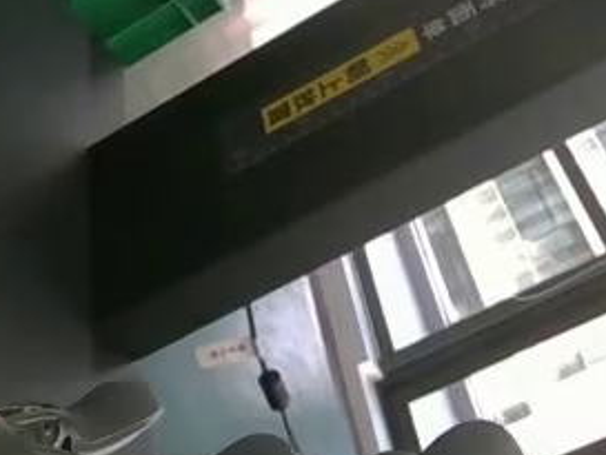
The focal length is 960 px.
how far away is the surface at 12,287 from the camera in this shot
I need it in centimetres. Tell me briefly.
Looking through the camera, the surface at 12,287 is about 45.2 centimetres away.
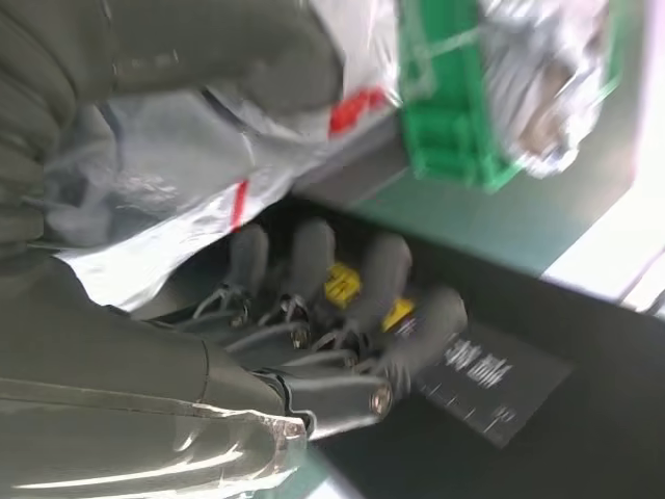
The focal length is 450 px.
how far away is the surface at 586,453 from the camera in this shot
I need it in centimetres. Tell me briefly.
Looking through the camera, the surface at 586,453 is about 16.6 centimetres away.
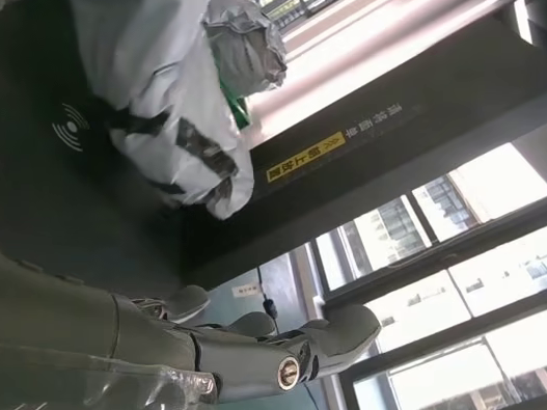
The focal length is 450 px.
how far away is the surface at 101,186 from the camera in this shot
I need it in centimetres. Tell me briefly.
Looking through the camera, the surface at 101,186 is about 42.1 centimetres away.
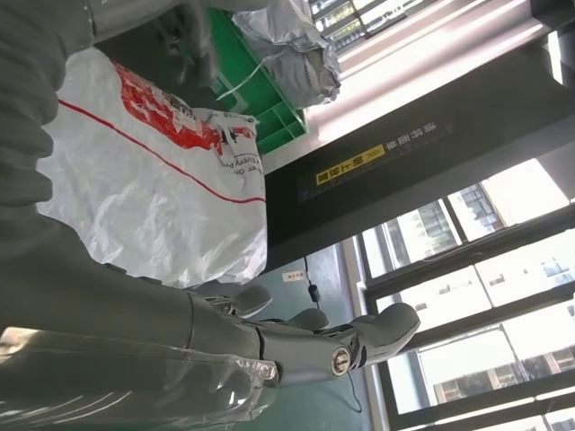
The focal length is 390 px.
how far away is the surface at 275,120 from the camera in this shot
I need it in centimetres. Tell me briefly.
Looking through the camera, the surface at 275,120 is about 72.7 centimetres away.
